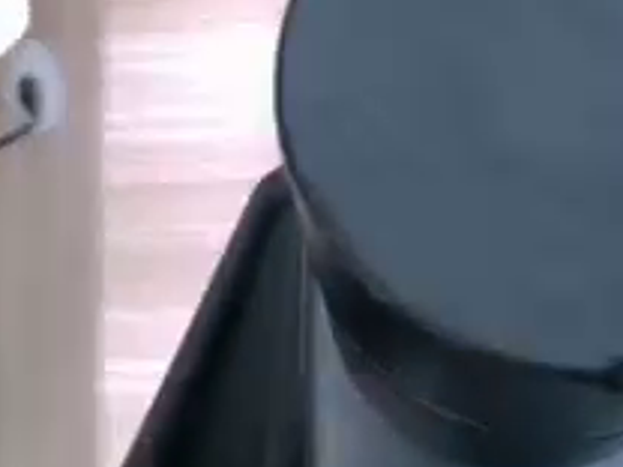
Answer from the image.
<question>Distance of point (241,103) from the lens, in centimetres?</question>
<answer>68.4</answer>
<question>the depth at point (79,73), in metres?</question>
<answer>0.708</answer>
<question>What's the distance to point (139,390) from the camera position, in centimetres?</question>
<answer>70.4</answer>
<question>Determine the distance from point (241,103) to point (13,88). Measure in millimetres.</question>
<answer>149</answer>
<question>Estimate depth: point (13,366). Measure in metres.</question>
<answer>0.626</answer>
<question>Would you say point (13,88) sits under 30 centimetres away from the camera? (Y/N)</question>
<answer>N.</answer>
